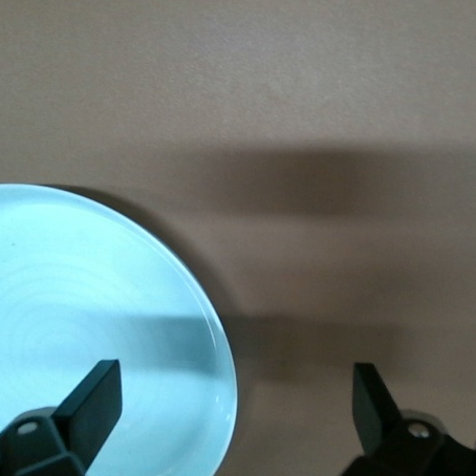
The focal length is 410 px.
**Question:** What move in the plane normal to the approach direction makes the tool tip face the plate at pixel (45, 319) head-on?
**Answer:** 0.099 m to the left; 0.009 m up

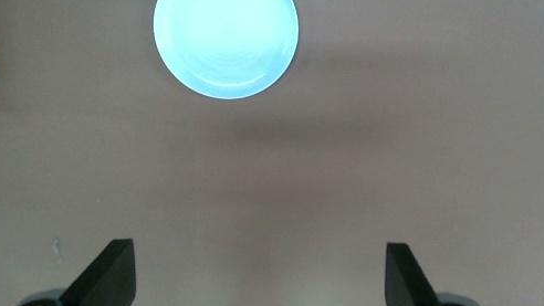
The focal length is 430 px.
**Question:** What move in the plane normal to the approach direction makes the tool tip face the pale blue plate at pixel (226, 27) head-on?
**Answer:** 0.073 m to the left; 0.106 m up

